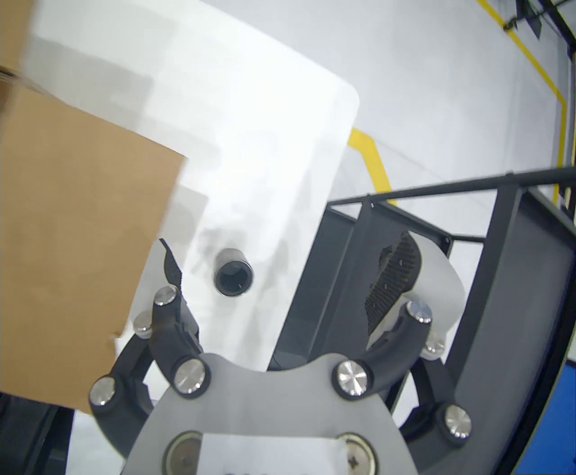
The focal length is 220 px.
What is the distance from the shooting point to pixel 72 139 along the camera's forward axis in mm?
134

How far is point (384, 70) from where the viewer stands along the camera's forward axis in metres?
1.090

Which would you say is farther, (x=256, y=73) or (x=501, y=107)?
(x=501, y=107)

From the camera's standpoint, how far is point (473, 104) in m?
1.277

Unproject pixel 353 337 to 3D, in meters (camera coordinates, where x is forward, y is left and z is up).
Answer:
(0.628, -0.218, -0.313)

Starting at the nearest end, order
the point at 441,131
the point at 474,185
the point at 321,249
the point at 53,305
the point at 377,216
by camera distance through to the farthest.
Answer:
the point at 53,305 < the point at 474,185 < the point at 377,216 < the point at 321,249 < the point at 441,131

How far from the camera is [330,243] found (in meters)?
0.926

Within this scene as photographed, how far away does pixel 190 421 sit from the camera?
0.050 metres

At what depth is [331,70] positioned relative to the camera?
1012 mm

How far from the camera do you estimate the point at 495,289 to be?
292mm

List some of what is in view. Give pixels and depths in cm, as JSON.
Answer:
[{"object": "black socket", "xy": [234, 278], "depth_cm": 27.5}]

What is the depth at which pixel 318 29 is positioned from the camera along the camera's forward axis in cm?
98.4

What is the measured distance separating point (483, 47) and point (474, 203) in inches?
44.16

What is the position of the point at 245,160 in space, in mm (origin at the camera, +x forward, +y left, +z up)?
(319, 50, 106)

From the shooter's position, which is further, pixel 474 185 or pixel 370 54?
pixel 370 54

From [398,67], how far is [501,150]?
39.70 inches

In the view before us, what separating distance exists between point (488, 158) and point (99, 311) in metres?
2.037

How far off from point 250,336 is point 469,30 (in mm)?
2217
